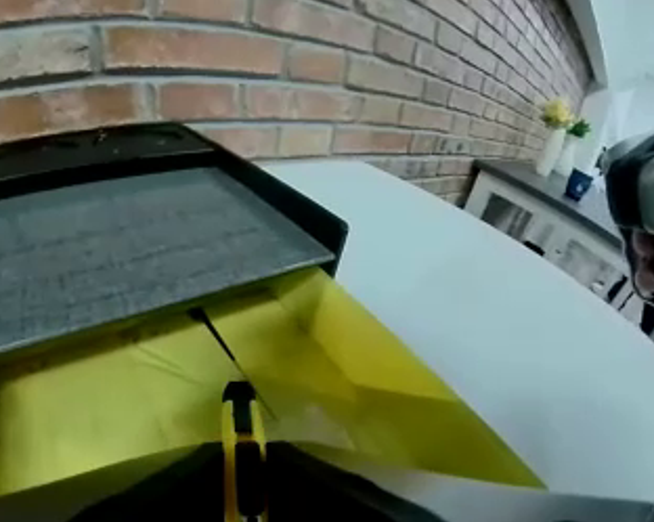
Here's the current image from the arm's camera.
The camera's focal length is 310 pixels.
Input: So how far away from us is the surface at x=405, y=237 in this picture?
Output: Approx. 35.1 centimeters
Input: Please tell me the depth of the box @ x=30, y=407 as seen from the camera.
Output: Approx. 9.4 centimeters
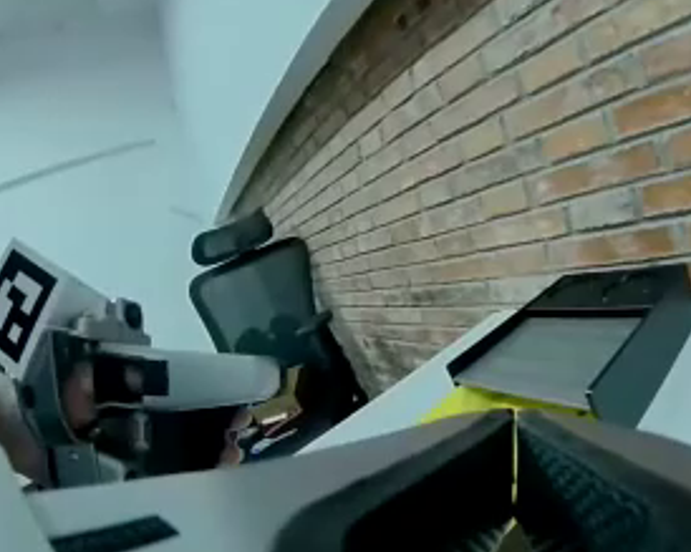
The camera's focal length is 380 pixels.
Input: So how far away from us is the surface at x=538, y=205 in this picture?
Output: Approx. 55.2 centimeters
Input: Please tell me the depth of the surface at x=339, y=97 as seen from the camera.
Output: Approx. 98.6 centimeters
